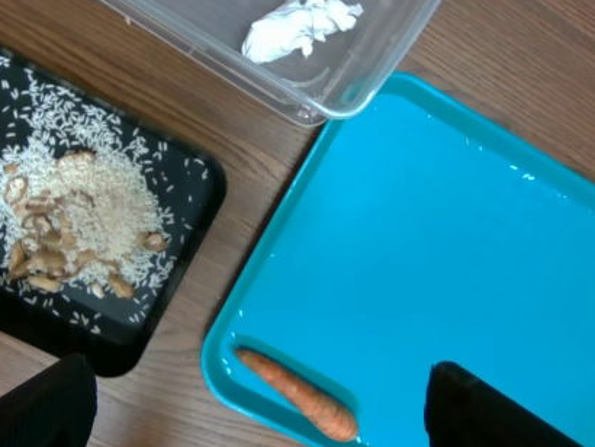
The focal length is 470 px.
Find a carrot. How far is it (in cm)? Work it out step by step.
Location: (321, 408)
Edge pixels: (251, 349), (354, 437)
Apparent size = √((354 − 251)² + (437 − 349)²) = 135 px
Real size ≈ 11.2 cm
Distance = focal length × real size ÷ apparent size = 470 × 11.2 ÷ 135 = 39.0 cm
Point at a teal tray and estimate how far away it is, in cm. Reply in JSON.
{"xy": [446, 253], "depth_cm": 39.2}
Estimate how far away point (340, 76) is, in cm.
36.2
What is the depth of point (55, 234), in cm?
36.1
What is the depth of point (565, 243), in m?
0.398
